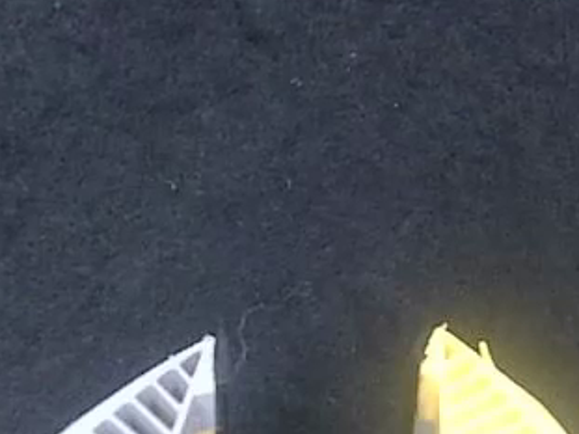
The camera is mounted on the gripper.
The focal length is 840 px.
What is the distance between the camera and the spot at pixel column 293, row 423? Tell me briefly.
Its depth is about 16.9 centimeters.
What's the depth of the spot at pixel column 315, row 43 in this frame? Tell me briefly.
The spot at pixel column 315, row 43 sits about 18.5 centimeters away.
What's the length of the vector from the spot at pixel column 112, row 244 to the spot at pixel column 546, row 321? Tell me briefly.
~9.7 centimeters
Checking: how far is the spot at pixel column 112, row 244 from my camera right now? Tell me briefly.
16.5 centimeters, roughly.
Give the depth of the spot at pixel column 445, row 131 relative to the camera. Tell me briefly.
19.0 centimeters or so.
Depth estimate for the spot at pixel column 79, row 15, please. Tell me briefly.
I'd say 17.1 centimeters.
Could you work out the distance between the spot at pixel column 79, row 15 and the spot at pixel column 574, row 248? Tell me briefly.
About 12.0 centimeters.
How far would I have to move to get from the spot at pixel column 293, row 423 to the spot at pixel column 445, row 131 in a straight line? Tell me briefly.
~7.3 centimeters
